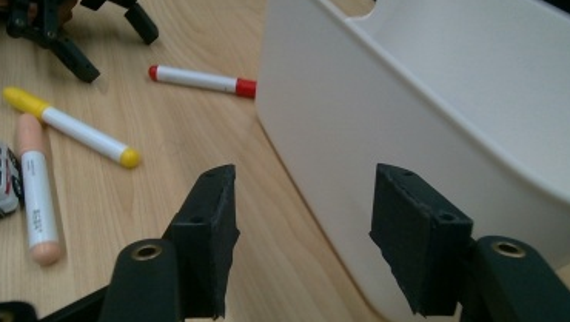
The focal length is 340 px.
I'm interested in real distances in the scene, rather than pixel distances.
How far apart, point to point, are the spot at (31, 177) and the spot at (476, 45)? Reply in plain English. The real-world distance between the spot at (31, 177) and the spot at (476, 45) is approximately 14.2 inches.
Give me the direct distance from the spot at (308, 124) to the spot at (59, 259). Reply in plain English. The real-world distance between the spot at (308, 124) and the spot at (59, 259) is approximately 7.2 inches.
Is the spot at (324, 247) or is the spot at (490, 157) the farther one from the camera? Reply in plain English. Out of the spot at (324, 247) and the spot at (490, 157), the one further from the camera is the spot at (324, 247).
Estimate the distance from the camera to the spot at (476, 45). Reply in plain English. The picture puts the spot at (476, 45) at a depth of 11.4 inches.
